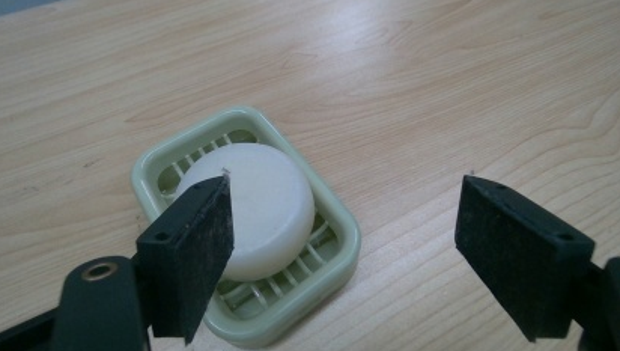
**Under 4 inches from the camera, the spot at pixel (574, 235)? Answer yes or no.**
yes

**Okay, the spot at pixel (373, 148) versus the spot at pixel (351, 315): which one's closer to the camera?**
the spot at pixel (351, 315)

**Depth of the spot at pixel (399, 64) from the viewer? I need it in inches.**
10.5 inches

